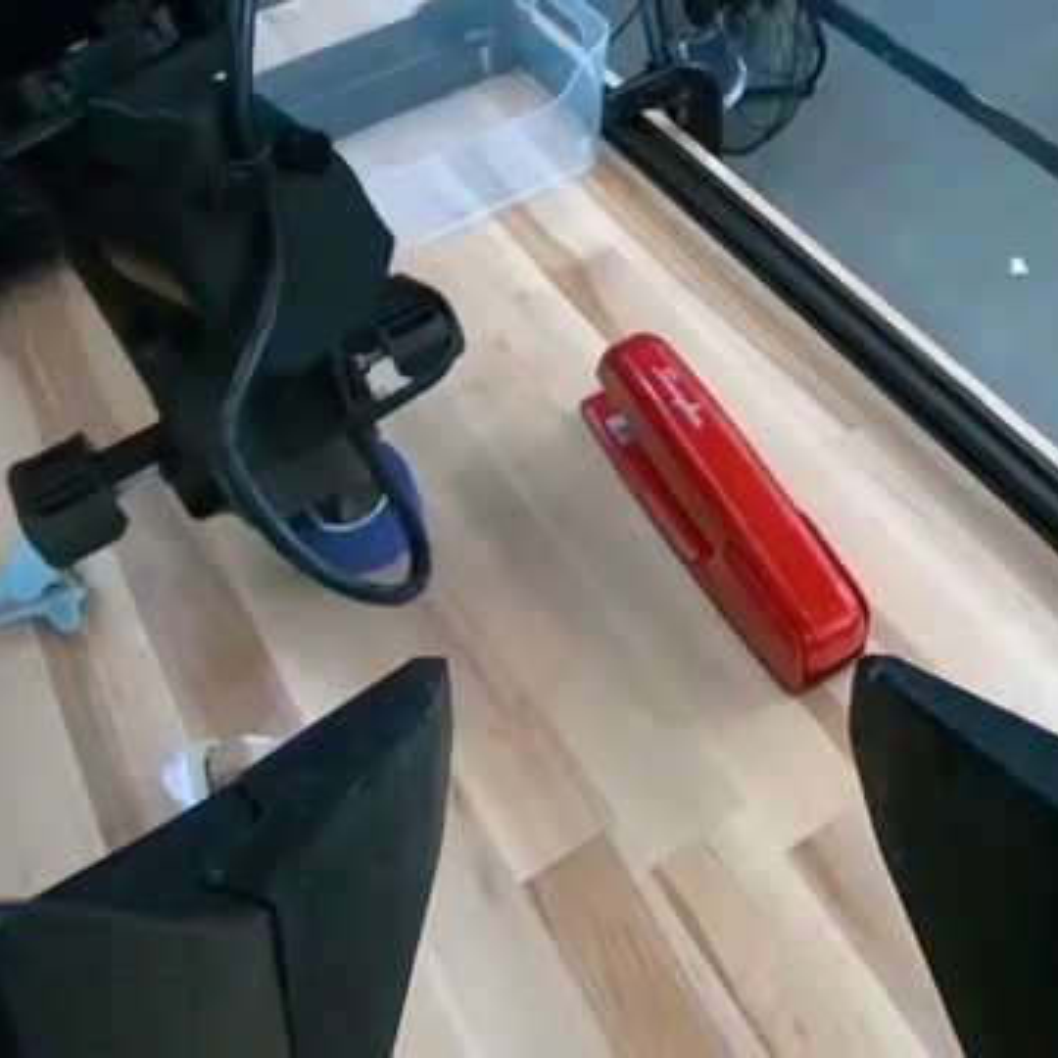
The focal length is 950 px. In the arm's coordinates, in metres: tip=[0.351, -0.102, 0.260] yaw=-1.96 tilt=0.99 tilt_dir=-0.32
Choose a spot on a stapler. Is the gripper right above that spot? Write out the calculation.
Stapler: pixel (730, 551)
Going straight down, the gripper lands at: (684, 1040)
Gap right in the image ~ 0.030 m
Gap up in the image ~ 0.174 m
Image right, in the arm's axes = (cos(yaw), sin(yaw)) = (cos(-1.96), sin(-1.96)) = (-0.379, -0.925)
Image up, in the arm's axes = (-sin(yaw), cos(yaw)) = (0.925, -0.379)
Move = gap right * image right + gap up * image up = 0.030 * (-0.379, -0.925) + 0.174 * (0.925, -0.379) = (0.150, -0.094) m
Target = tip + move = (0.351, -0.102) + (0.150, -0.094) = (0.501, -0.196) m
Length of the move = sqrt(0.150**2 + (-0.094)**2) = 0.177 m
Lined up (within 0.02 m)? 0.177 >= 0.02, so no
